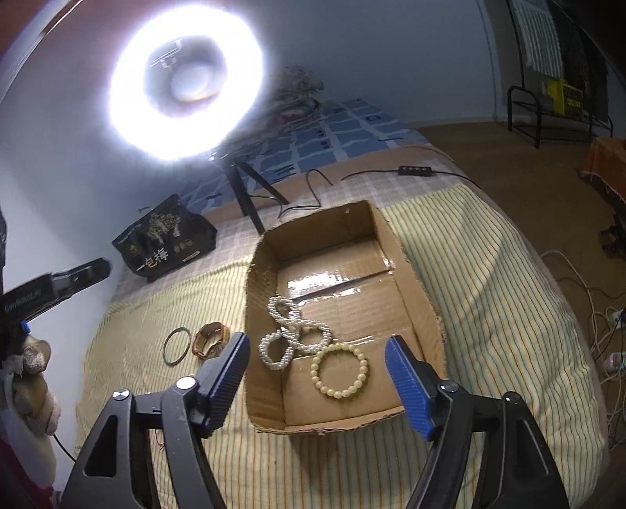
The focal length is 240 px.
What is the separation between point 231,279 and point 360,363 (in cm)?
26.4

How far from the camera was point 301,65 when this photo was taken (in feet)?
3.604

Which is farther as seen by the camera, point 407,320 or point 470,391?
point 407,320

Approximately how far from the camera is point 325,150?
0.708m

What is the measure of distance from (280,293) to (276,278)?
0.094 feet

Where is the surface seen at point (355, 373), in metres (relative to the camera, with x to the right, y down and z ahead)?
(0.042, 0.104, 0.230)

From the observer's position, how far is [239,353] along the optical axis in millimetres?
99

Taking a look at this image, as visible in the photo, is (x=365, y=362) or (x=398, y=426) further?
(x=365, y=362)

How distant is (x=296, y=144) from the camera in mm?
842

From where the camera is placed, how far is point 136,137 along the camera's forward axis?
0.293 metres

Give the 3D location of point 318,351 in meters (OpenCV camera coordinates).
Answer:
(0.004, 0.087, 0.255)

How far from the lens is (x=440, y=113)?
1.325 m

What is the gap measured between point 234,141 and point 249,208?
2.722ft

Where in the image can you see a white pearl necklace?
(292, 333)

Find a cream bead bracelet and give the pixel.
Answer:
(339, 370)

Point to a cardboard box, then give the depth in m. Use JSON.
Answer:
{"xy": [415, 298], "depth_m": 0.226}

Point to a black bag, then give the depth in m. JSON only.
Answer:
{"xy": [164, 239], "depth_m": 0.454}

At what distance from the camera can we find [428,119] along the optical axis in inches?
54.15

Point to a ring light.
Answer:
(184, 82)

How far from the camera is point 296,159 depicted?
72.9cm

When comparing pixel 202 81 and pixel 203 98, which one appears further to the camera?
pixel 203 98

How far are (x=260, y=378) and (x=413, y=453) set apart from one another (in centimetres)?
16.8
